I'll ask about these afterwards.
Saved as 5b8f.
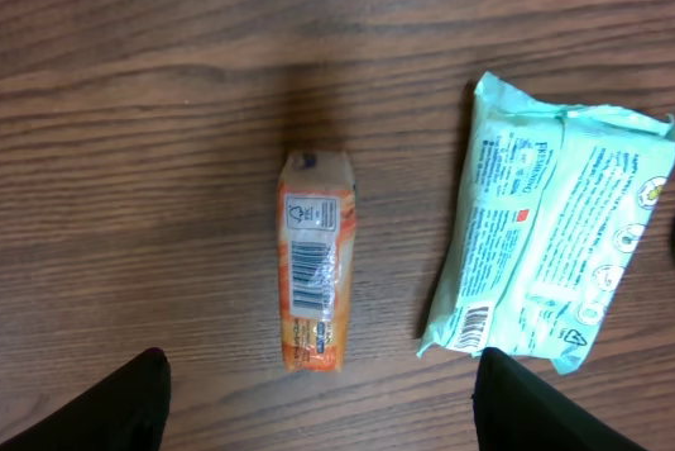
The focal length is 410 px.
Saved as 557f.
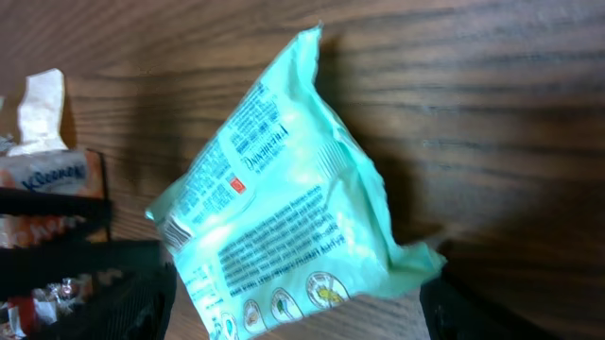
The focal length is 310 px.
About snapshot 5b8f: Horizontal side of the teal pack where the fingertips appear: left
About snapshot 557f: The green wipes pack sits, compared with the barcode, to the right in the photo.
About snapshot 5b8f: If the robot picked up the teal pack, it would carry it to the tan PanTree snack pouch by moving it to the left in the frame.
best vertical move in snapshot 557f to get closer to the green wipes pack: up
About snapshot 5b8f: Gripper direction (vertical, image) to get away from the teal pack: down.
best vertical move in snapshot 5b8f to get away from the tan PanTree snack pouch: down
